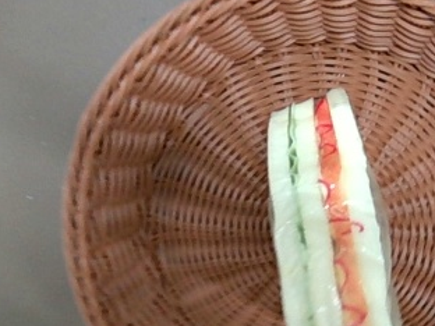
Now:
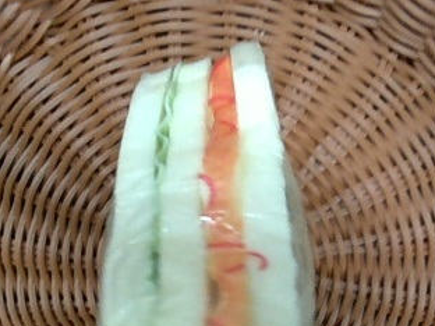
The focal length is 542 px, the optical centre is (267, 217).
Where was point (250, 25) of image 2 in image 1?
[335, 72]
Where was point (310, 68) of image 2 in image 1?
[376, 96]
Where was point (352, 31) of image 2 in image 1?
[401, 66]
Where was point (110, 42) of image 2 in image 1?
[245, 91]
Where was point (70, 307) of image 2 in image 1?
[232, 262]
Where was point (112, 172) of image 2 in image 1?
[252, 173]
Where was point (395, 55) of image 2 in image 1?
[431, 80]
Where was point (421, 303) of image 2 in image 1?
out of view
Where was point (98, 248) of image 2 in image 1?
[246, 223]
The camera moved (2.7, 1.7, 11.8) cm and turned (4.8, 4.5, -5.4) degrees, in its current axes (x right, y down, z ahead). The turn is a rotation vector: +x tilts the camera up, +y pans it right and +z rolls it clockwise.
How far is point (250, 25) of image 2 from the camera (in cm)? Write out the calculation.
In image 1: (335, 72)
Lens distortion: small
With the camera's turn undone = (335, 72) rotated by (-4.8, -4.5, 5.4) degrees = (302, 125)
Disparity in y = 125 - 25 = 100 px
Pixels from centre = 125 - 217 = -92 px
Depth = (focal length * move down - pixels from centre * move ahead) / disparity = (542 * 1.7 - (-92) * 11.8) / 100 = (921.4 - (-1085.6)) / 100 = 2007 / 100 = 20.1 cm
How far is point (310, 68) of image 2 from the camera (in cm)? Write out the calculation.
In image 1: (376, 96)
Lens distortion: small
With the camera's turn undone = (376, 96) rotated by (-4.8, -4.5, 5.4) degrees = (340, 153)
Disparity in y = 153 - 68 = 85 px
Pixels from centre = 153 - 217 = -64 px
Depth = (focal length * move down - pixels from centre * move ahead) / disparity = (542 * 1.7 - (-64) * 11.8) / 85 = (921.4 - (-755.2)) / 85 = 1676.6 / 85 = 19.7 cm
